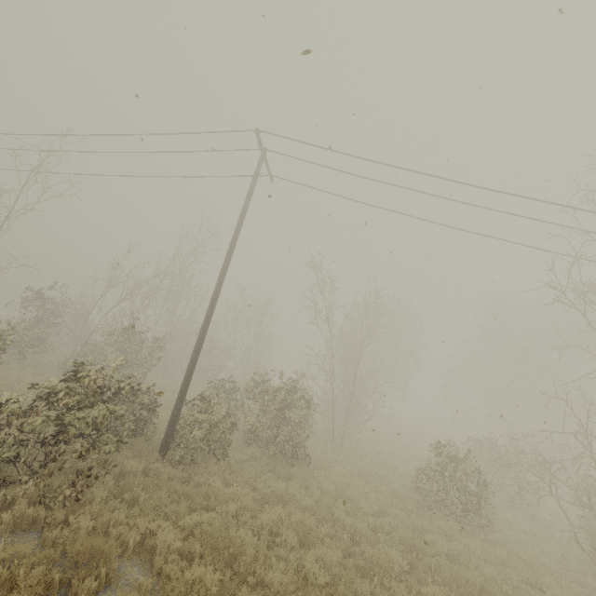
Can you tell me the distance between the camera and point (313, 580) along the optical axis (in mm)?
5934

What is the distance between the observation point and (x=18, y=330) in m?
17.3

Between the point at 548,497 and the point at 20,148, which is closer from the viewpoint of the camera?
the point at 20,148

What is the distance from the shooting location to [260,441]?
12.9 metres

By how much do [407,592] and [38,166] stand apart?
2202 cm

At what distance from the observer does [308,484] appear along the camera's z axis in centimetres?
1114

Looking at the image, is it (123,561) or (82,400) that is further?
(82,400)

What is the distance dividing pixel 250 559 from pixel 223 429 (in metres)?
5.20

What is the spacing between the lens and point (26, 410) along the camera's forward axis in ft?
23.4

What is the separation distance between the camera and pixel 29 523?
566cm

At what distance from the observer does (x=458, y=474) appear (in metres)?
11.1

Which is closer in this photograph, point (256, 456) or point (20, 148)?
point (256, 456)

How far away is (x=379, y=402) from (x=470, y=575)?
110ft

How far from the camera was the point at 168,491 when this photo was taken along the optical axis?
25.9ft

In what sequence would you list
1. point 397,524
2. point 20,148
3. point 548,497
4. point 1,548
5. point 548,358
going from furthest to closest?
point 548,358
point 548,497
point 20,148
point 397,524
point 1,548

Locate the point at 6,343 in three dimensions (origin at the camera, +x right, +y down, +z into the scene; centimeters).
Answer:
(-974, 151, 997)

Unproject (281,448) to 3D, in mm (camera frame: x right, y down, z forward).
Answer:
(-718, 6628, 13133)

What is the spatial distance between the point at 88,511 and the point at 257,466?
604 cm

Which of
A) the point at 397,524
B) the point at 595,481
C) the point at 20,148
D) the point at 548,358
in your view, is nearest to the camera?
the point at 397,524

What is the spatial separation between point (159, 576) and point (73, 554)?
167cm

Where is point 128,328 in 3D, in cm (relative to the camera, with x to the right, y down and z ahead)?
(-949, 169, 1664)

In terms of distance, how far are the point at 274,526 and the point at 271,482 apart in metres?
1.87

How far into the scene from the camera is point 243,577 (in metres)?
5.91
